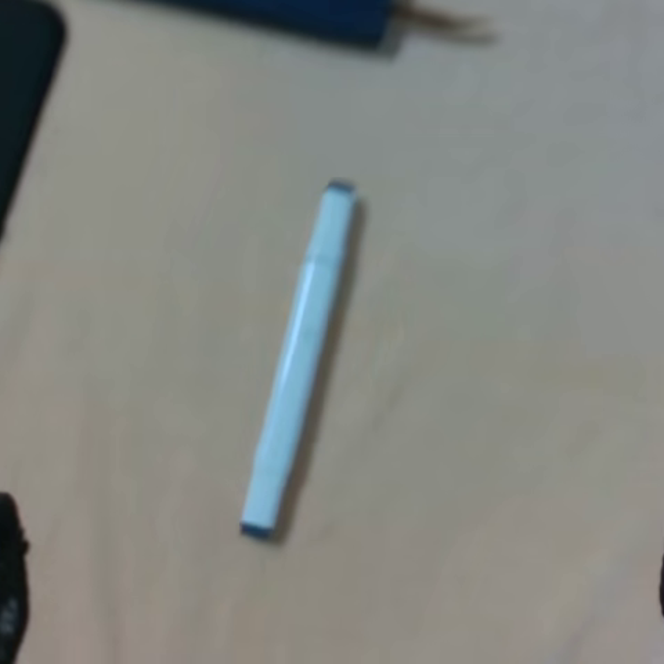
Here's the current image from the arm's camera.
Query: Please estimate how far the pen near 327,249 lies ahead of the gripper tips along its pointing axis. Round it. Say it as you would aloud.
Result: twenty-two centimetres
